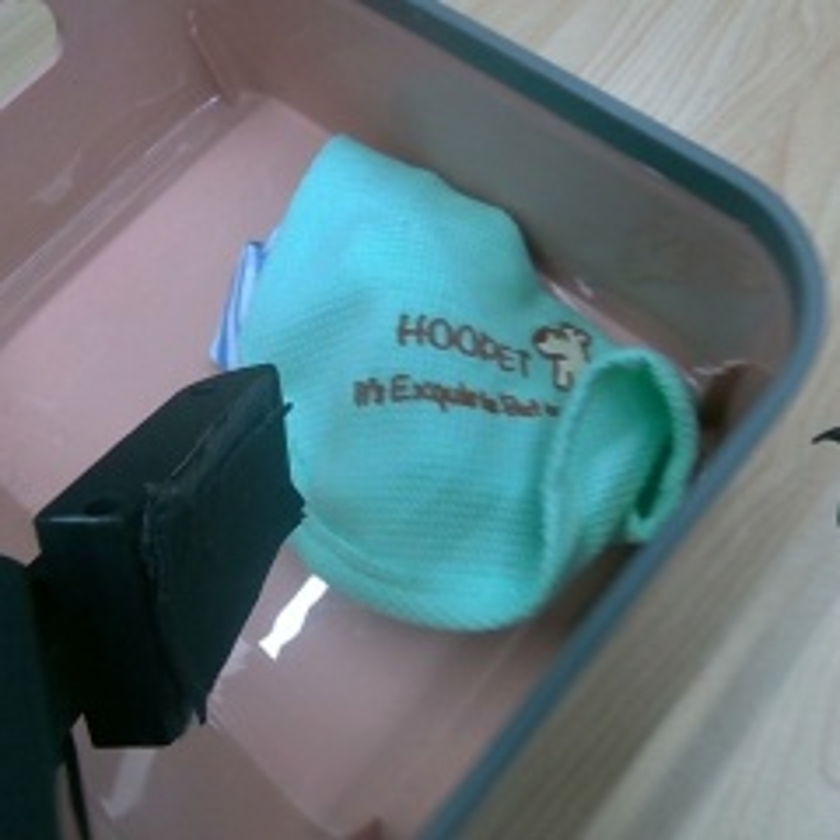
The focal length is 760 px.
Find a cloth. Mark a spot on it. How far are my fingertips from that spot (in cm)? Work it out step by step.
Where the fingertips would meet: at (582, 433), depth ≈ 11.2 cm
Cloth: at (491, 435), depth ≈ 20.1 cm
Ahead = object depth - fingertip depth = 20.1 - 11.2 = 8.9 cm
Right of the fingertips ≈ -1.6 cm
Down from the fingertips ≈ 0.2 cm
Total distance = √(ahead² + right² + down²) = √(8.9² + (-1.6)² + 0.2²) = 9.0 cm
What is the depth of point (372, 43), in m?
0.223
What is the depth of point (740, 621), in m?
0.221
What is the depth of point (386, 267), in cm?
21.1
